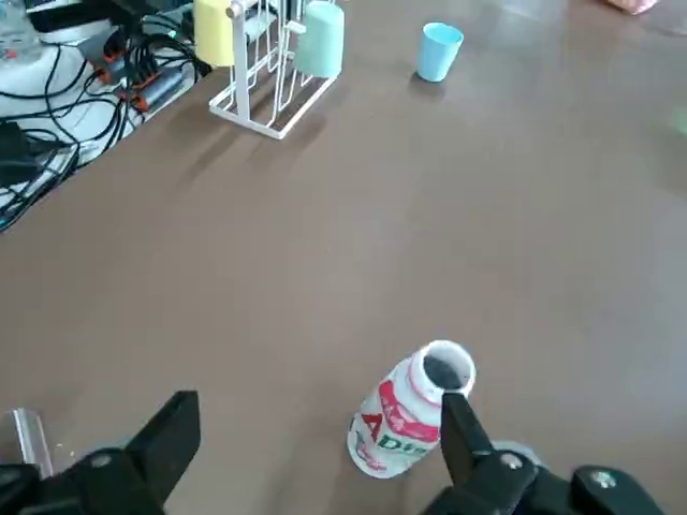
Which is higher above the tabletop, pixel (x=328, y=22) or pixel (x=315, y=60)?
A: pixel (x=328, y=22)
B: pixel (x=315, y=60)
A
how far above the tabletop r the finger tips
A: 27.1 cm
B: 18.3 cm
A
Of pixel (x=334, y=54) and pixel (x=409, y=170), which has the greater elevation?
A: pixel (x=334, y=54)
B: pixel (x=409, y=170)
A
